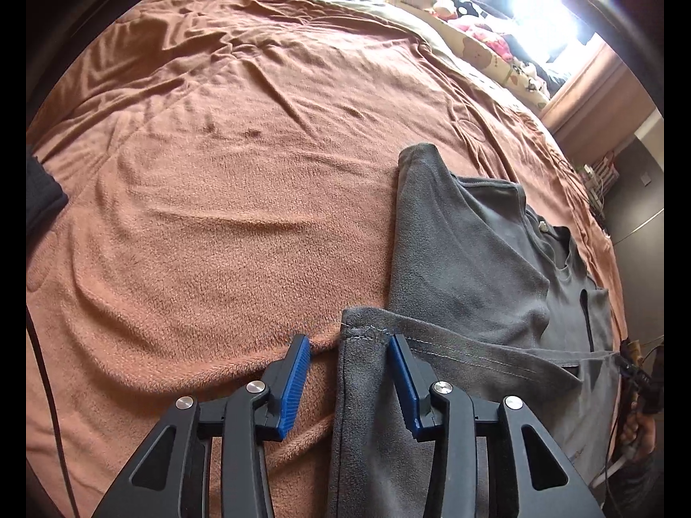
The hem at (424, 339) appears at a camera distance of 124 millimetres.
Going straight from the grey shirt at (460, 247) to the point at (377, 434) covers 145 millimetres.
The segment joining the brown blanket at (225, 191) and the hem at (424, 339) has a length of 155 millimetres.
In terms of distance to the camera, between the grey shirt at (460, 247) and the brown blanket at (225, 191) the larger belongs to the grey shirt.
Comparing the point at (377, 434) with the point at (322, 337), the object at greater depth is the point at (322, 337).
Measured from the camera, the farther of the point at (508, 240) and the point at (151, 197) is the point at (508, 240).
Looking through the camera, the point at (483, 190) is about 232 millimetres away.
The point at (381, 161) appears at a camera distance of 207 millimetres.
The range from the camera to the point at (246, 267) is 128 millimetres.
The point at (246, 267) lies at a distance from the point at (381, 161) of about 156 millimetres.
